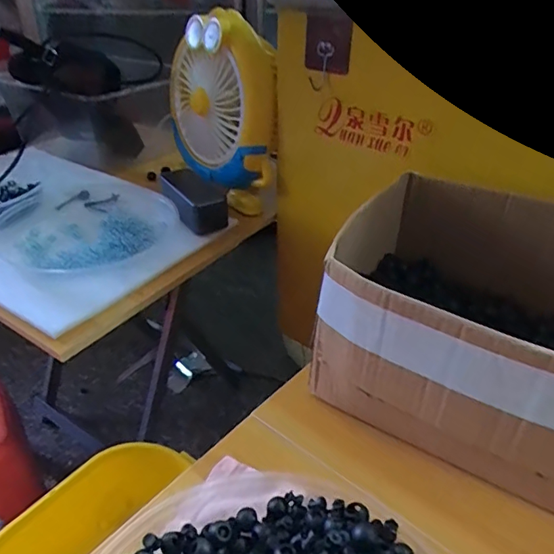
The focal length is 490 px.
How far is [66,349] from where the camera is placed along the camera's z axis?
51.2cm

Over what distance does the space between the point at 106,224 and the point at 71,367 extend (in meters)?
0.59

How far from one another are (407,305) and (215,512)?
0.20 meters

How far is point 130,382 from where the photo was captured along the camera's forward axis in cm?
119.5

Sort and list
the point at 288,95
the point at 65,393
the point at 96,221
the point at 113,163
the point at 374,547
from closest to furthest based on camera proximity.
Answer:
the point at 374,547, the point at 288,95, the point at 96,221, the point at 113,163, the point at 65,393

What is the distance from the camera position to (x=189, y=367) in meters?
1.22

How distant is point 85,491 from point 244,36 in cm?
60.2

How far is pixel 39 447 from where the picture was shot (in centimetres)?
104.4

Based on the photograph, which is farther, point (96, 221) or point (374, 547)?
point (96, 221)

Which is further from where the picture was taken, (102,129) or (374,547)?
(102,129)

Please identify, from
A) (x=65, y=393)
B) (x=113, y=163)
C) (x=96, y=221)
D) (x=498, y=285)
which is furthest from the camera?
(x=65, y=393)

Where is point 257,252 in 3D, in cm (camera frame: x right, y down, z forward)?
(-7.1, -9.0, 180.0)

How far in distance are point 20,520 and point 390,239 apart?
490mm

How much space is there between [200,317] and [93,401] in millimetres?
650

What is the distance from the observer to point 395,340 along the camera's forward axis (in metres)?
0.34

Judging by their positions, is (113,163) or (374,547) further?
(113,163)

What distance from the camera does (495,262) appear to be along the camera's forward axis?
0.51 m

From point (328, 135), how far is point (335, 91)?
5.8cm

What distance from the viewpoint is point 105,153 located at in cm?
89.8

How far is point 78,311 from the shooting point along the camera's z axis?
61.3 centimetres

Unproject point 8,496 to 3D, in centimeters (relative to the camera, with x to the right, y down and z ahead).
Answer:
(-36.8, 30.1, 66.3)

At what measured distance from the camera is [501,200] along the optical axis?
47.7cm

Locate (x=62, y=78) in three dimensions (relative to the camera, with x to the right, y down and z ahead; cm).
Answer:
(-36.6, -33.9, 83.1)
